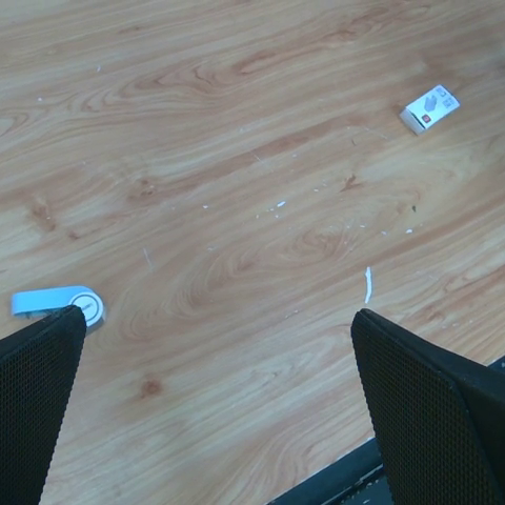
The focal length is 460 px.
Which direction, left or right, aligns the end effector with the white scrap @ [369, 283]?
right

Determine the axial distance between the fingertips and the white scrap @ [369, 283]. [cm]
16.4 cm

